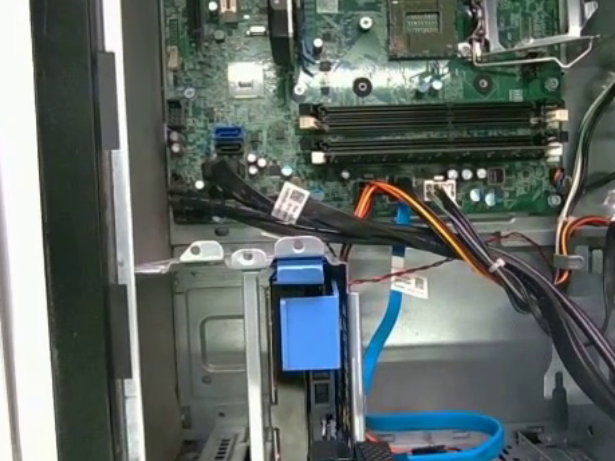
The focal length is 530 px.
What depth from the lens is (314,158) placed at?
31.0 centimetres

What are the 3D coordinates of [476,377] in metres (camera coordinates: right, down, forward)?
(0.113, 0.098, 0.349)

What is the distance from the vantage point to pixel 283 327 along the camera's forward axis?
0.187 meters

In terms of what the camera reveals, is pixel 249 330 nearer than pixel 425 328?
Yes

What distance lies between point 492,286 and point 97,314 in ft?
0.863

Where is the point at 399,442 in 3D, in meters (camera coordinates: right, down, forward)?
(0.060, 0.138, 0.336)

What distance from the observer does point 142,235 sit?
0.256m

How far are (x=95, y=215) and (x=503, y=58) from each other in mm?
270

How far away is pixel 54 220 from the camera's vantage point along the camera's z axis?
0.561ft

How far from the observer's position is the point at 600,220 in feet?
0.985

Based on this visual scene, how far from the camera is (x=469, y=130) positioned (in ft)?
1.084

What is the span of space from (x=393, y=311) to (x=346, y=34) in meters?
0.174

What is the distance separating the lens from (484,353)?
35.0cm

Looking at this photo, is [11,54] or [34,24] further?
[11,54]

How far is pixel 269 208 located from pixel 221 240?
0.085 m

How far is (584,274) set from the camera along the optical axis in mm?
303

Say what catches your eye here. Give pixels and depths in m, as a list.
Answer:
- disk [304,327]: 0.189 m

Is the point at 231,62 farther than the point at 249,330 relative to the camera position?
Yes
